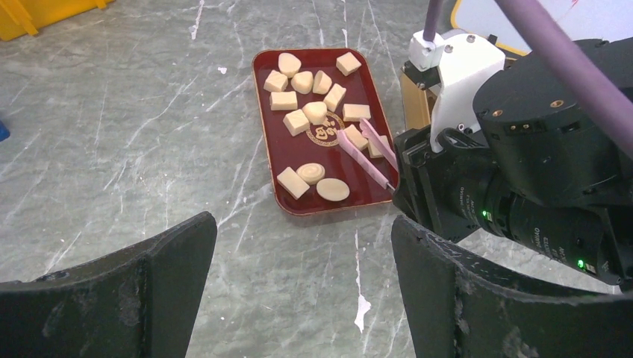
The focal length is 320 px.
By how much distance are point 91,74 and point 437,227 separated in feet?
1.441

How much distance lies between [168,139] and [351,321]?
302 mm

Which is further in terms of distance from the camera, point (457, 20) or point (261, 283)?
point (457, 20)

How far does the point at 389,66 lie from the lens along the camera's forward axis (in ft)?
1.652

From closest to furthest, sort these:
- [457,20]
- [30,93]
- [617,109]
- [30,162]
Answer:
[617,109] < [30,162] < [30,93] < [457,20]

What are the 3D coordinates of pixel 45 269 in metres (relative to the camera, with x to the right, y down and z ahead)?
(-0.268, 0.088, 0.317)

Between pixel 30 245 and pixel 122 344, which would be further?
pixel 30 245

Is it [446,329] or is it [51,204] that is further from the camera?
[51,204]

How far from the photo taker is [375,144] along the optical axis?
0.403m

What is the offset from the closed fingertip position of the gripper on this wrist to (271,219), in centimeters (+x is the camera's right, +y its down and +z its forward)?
(-4.6, 2.8, 23.0)

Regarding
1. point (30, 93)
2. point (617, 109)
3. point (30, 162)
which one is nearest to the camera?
point (617, 109)

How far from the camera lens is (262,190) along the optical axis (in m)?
0.390

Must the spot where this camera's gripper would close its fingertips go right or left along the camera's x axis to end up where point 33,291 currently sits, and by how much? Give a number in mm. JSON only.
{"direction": "left", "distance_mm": 41}

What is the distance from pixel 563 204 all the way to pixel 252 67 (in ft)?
1.255

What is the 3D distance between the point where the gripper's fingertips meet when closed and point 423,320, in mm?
67

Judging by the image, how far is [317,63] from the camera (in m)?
0.471

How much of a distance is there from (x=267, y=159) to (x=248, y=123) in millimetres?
56

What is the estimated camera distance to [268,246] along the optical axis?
0.367 metres

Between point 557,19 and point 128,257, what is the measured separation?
0.674 meters

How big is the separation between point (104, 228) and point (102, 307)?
325 mm

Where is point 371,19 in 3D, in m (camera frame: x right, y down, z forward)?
(0.093, -0.270, 0.534)

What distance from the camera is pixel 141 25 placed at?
0.441 meters

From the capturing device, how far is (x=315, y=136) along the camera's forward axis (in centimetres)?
42.8

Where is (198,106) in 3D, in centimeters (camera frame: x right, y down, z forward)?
(-15.0, -9.6, 41.4)

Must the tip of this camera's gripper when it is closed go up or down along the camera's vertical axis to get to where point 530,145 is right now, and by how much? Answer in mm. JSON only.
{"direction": "up", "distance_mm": 33}

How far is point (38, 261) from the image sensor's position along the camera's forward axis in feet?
1.044

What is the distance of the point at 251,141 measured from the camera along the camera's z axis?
0.410 m
